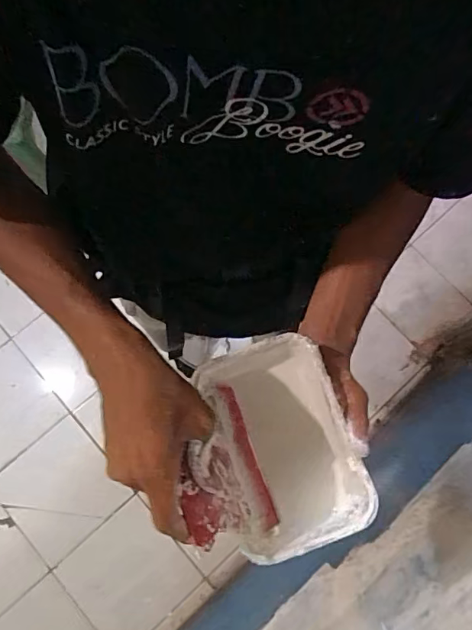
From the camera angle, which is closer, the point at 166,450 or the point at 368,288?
the point at 166,450

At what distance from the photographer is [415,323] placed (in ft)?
5.12

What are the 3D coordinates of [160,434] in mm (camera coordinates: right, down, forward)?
(-50, 79, 314)

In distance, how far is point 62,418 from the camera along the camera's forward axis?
4.782ft

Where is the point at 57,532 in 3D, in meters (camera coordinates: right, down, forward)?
(-0.508, 0.621, 1.353)

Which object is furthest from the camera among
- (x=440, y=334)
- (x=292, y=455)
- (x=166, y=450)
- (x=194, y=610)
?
(x=440, y=334)

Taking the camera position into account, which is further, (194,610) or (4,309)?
(4,309)

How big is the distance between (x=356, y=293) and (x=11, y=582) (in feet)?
4.69

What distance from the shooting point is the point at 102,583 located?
1351mm

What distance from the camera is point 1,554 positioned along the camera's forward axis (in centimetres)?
138.5

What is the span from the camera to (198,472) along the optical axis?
34.7 centimetres

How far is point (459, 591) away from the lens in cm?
51.9

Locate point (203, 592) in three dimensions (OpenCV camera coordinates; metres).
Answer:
(-0.091, 0.775, 1.319)

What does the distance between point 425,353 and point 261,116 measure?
4.404 feet

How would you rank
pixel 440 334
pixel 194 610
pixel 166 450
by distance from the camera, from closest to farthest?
pixel 166 450, pixel 194 610, pixel 440 334

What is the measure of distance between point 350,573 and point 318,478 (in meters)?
0.44

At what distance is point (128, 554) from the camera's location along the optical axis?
1.37m

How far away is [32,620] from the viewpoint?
1347 millimetres

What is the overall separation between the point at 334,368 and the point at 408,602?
359mm

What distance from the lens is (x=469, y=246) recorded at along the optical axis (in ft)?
5.29

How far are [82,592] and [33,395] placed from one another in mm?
584

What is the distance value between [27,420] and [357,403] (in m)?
1.27

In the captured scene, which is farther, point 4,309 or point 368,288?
point 4,309
